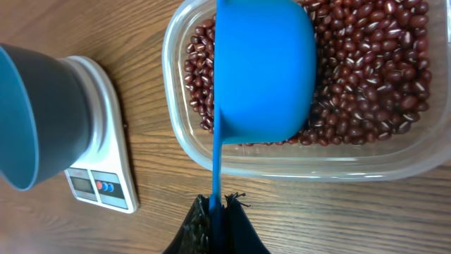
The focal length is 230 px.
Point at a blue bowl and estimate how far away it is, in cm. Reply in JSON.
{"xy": [44, 110], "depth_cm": 21.8}
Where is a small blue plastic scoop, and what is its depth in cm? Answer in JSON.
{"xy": [265, 48], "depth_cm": 10.8}
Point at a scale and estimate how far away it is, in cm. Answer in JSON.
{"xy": [99, 173], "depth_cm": 32.3}
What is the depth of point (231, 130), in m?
0.11
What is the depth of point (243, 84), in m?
0.11
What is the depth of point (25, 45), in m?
0.42
